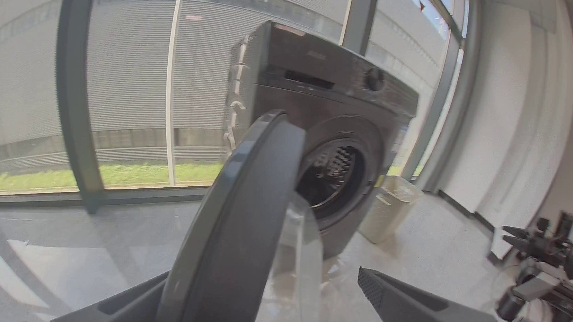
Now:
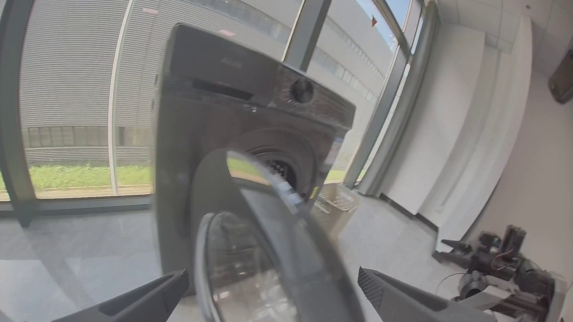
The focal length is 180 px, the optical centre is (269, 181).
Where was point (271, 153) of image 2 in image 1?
[346, 140]
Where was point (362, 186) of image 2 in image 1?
[419, 182]
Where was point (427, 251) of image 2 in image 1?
[483, 252]
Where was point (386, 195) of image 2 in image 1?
[444, 192]
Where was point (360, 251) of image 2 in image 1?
[417, 247]
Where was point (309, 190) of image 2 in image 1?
[375, 177]
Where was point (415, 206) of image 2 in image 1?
[473, 204]
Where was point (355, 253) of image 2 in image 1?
[412, 249]
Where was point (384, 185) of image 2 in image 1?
[442, 180]
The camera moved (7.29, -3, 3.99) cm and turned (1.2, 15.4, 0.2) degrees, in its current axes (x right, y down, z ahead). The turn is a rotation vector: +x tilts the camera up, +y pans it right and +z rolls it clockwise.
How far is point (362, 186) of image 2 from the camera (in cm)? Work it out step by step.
Same point in image 1: (419, 182)
Lens distortion: too large to triangulate
Depth by eye ≈ 227.7 cm
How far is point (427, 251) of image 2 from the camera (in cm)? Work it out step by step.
Same point in image 1: (483, 252)
Lens distortion: too large to triangulate
Depth by eye ≈ 147.8 cm
